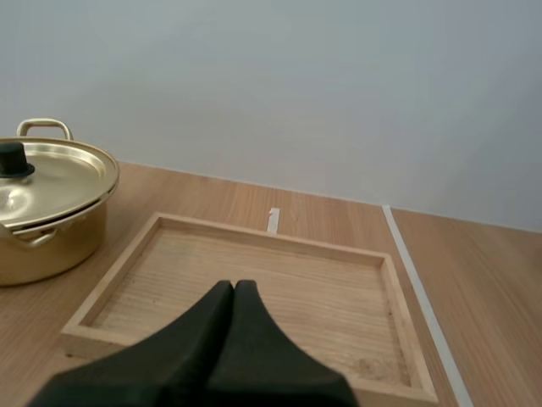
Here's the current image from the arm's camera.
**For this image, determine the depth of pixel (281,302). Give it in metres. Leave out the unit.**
0.295

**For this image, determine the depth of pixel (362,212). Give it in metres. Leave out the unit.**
0.474

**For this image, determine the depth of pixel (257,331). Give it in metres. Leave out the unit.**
0.079

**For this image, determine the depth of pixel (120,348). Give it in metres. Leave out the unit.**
0.224

